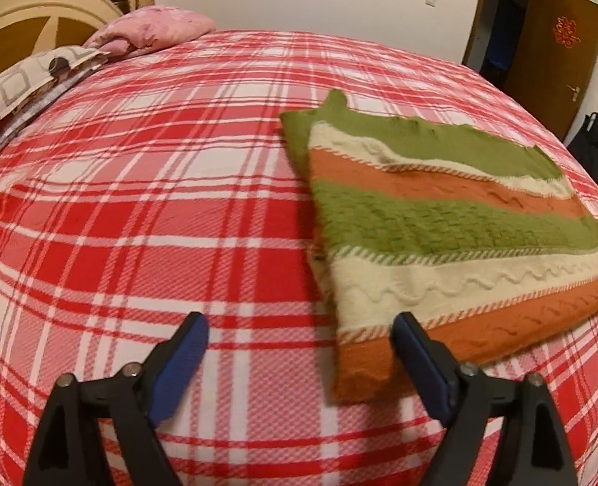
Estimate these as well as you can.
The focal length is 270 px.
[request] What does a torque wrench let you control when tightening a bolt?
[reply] How much turning force is applied.
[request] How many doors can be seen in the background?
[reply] There is one door in the background.
[request] Give me the range from the camera to the red plaid bed cover @ column 134, row 209.
[reply] around 0.153m
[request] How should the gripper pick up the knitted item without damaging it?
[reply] Pinch a thick fold gently, without snagging the yarn.
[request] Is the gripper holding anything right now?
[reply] No, the gripper is open and isn't holding anything.
